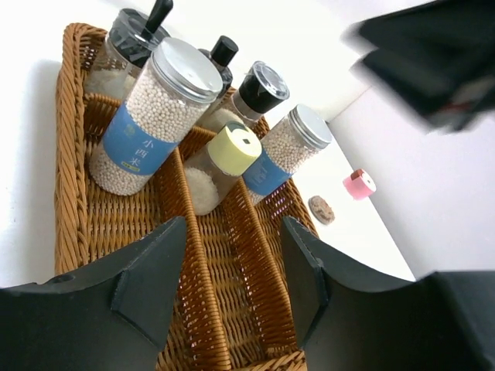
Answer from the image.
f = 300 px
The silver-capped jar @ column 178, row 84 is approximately 0.054 m in width.
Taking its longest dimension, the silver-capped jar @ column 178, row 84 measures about 0.153 m.
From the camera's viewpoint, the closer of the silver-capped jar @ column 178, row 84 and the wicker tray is the silver-capped jar.
